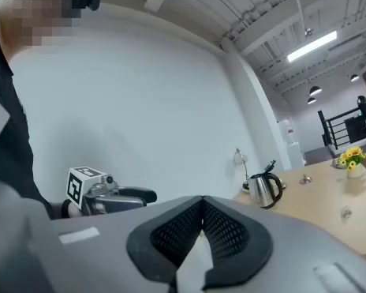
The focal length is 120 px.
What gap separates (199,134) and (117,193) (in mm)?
736

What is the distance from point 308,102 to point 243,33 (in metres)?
5.416

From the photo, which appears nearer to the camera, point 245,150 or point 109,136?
point 109,136

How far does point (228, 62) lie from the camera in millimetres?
1531

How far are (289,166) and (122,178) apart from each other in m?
2.075

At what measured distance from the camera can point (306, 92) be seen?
3.517 m

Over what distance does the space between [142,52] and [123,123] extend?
66.7 cm

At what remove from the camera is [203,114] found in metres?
1.005

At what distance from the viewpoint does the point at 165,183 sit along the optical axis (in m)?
0.680

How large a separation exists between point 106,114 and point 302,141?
7024mm

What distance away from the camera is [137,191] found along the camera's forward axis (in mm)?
269

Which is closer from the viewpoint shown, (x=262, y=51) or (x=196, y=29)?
(x=196, y=29)

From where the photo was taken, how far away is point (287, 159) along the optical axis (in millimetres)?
1406

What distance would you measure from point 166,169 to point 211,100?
2.688 feet

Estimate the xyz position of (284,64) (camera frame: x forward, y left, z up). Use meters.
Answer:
(2.132, -2.729, 2.273)

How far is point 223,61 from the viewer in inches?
62.67

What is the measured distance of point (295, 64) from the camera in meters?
1.913

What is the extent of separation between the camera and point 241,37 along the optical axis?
1429mm

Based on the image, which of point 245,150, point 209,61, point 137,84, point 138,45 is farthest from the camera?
point 209,61

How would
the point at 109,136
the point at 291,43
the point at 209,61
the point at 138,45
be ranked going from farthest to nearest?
the point at 291,43 > the point at 209,61 > the point at 138,45 > the point at 109,136

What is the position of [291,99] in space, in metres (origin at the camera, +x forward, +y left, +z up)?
(4.195, -5.364, 2.370)

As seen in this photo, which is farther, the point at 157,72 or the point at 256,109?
the point at 256,109

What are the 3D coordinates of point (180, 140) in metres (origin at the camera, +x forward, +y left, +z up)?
(0.812, 0.014, 0.037)
